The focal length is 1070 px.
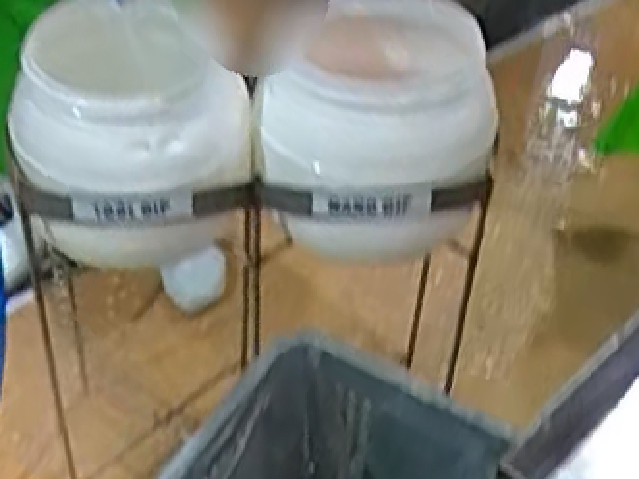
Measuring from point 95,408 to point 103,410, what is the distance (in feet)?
0.038

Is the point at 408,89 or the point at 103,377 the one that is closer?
the point at 408,89

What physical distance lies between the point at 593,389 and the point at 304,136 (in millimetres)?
402

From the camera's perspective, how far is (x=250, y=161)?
109.8cm

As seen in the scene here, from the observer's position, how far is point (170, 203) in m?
1.032

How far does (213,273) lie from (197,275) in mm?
36

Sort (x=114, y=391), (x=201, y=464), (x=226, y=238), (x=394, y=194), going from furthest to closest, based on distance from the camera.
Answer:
(x=114, y=391) > (x=226, y=238) > (x=394, y=194) > (x=201, y=464)

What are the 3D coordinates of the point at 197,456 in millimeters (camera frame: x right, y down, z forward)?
(-109, 194, 954)

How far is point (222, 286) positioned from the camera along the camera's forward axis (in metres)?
1.516

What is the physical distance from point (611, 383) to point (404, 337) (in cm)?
82.3

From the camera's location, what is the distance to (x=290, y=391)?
1.016 meters

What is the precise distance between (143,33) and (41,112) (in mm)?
144

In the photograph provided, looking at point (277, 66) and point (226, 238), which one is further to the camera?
point (226, 238)

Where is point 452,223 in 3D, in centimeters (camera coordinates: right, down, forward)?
(13.4, -1.7, 109.0)

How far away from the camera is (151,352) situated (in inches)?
59.35

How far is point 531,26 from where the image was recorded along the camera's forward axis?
214.0 cm

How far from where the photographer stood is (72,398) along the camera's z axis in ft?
4.786

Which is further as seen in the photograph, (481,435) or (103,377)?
(103,377)

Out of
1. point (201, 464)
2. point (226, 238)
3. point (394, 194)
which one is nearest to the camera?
point (201, 464)

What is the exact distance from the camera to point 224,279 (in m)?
1.511

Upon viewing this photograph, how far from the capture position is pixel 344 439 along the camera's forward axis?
107.8 centimetres

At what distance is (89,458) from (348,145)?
629 millimetres

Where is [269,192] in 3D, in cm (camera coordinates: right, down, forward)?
(-5.0, -4.7, 107.0)
